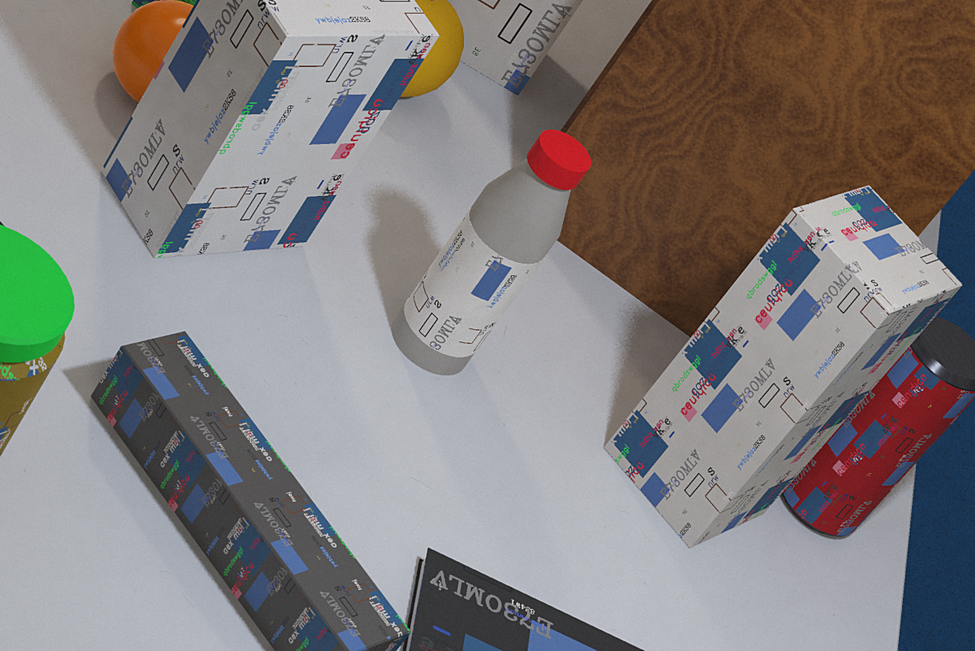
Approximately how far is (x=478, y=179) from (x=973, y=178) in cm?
221.3

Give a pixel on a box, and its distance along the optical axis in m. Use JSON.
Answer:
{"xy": [781, 363], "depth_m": 1.325}

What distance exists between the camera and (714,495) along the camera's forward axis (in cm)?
136.9

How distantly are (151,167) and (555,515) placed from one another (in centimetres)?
27.4

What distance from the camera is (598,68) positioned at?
1.686 metres

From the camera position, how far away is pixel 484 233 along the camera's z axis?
52.25 inches

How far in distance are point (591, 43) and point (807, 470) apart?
388 mm

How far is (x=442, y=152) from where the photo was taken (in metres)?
1.530

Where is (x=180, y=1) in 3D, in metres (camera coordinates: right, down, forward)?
(-0.166, -0.174, 1.405)

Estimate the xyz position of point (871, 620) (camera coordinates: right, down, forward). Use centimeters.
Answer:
(20.9, 16.1, 142.3)

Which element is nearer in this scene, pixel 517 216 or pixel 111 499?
pixel 111 499

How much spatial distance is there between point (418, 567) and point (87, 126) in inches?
12.04

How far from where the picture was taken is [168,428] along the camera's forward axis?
120.4cm

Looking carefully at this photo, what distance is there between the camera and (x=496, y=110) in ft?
5.217

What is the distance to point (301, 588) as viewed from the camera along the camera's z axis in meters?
1.164

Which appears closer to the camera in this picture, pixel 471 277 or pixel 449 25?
pixel 471 277

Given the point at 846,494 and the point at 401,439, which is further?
the point at 846,494

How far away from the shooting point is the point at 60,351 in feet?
3.630
